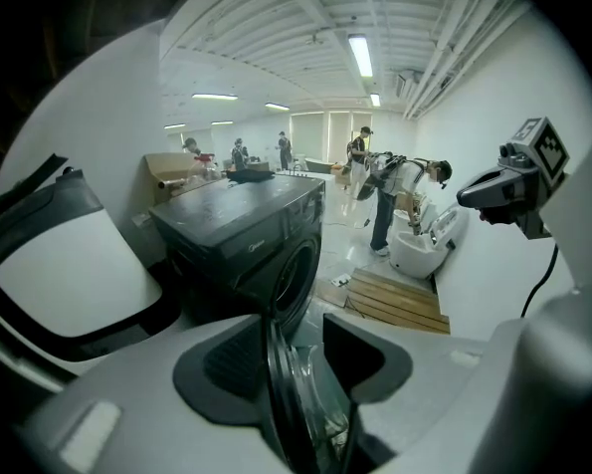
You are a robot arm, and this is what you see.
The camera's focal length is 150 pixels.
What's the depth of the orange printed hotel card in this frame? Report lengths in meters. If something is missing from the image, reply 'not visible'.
not visible
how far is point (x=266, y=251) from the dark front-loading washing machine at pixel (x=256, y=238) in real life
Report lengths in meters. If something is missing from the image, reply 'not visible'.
0.058 m
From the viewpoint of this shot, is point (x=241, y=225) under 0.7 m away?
yes
